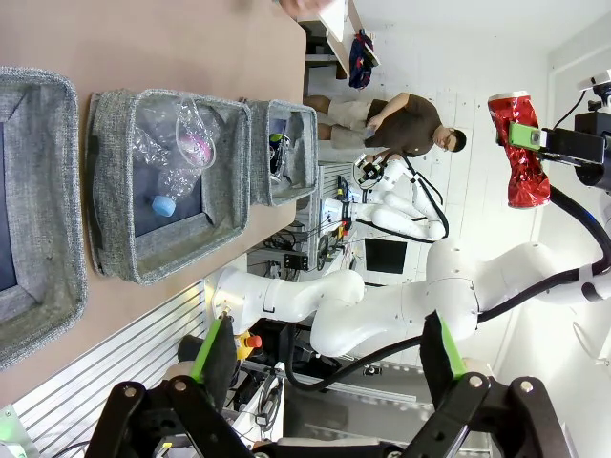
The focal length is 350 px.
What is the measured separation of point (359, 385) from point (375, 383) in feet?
0.641

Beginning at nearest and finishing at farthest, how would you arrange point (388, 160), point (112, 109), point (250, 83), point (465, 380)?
point (465, 380) < point (112, 109) < point (250, 83) < point (388, 160)

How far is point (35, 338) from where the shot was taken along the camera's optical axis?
223 millimetres

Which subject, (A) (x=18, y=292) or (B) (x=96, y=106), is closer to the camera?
(A) (x=18, y=292)

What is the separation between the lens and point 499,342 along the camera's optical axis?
3313 mm

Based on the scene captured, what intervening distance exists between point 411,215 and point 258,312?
4.773ft

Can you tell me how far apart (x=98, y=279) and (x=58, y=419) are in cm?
31.6

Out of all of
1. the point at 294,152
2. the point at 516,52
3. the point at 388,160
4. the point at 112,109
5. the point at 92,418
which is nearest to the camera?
the point at 112,109

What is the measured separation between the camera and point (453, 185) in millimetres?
3301

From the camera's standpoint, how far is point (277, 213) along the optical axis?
94.4cm

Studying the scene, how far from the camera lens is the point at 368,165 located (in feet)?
5.938

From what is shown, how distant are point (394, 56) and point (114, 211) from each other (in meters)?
3.652

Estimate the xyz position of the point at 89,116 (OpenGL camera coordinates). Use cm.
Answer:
(-24.8, 13.3, -32.2)

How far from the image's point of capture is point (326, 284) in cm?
91.9

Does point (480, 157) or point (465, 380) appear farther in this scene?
point (480, 157)

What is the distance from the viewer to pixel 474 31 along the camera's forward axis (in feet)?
9.348

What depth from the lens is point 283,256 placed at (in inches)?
83.80

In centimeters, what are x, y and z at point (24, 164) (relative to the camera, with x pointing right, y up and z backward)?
(-27.6, 6.8, -25.1)

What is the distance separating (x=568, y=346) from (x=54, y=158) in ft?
9.721

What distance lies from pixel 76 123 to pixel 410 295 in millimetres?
738

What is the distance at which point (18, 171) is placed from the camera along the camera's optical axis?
24.6 cm

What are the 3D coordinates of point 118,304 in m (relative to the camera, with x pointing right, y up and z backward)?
(-0.261, -0.097, -0.422)
